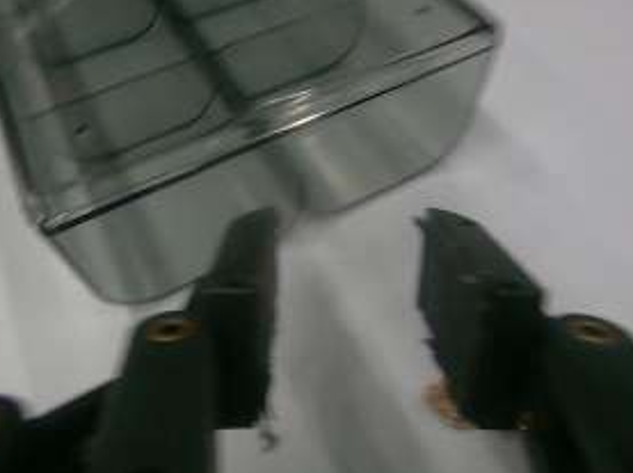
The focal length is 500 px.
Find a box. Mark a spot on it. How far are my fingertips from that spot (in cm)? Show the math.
Where the fingertips would meet: pixel (340, 257), depth ≈ 11.2 cm
Box: pixel (204, 81), depth ≈ 19.1 cm
Forward = object depth − fingertip depth = 19.1 − 11.2 = 7.9 cm
Right of the fingertips ≈ -4.6 cm
Down from the fingertips ≈ -6.3 cm
Straight-line distance = √(forward² + right² + down²) = √(7.9² + (-4.6)² + (-6.3)²) = 11.1 cm
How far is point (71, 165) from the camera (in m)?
0.164
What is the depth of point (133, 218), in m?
0.110
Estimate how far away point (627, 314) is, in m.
0.135
